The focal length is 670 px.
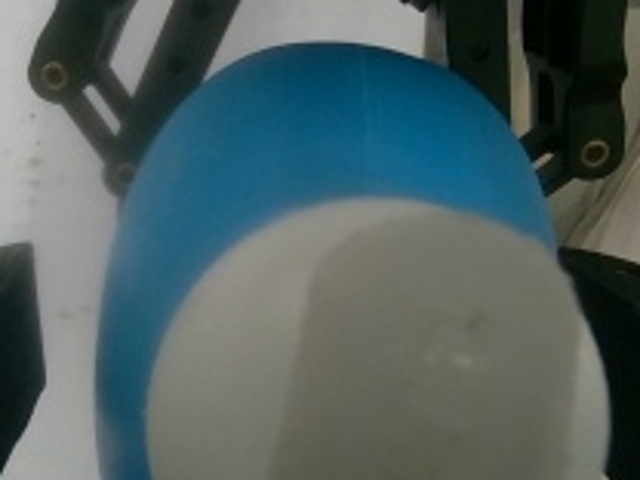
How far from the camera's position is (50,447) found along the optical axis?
0.316 m

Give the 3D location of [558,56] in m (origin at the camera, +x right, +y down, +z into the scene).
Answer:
(0.042, -0.033, 0.125)

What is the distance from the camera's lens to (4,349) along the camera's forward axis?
83 mm

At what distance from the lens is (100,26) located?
0.383 ft

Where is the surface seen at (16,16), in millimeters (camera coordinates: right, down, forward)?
(-151, -112, 312)

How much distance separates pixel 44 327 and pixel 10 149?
9.1 centimetres

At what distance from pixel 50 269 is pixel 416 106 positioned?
0.276 metres

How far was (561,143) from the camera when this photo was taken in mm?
130

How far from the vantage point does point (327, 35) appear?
0.334 metres

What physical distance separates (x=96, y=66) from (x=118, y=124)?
0.048 feet

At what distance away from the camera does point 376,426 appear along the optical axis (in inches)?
2.82

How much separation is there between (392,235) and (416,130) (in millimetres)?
19

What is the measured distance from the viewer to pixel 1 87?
312 mm

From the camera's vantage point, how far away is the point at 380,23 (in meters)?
0.338

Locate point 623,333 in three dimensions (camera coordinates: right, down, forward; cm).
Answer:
(3.7, 1.2, 8.8)

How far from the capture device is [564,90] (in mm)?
125

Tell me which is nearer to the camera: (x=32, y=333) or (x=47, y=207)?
(x=32, y=333)

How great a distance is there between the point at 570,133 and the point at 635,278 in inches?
1.57
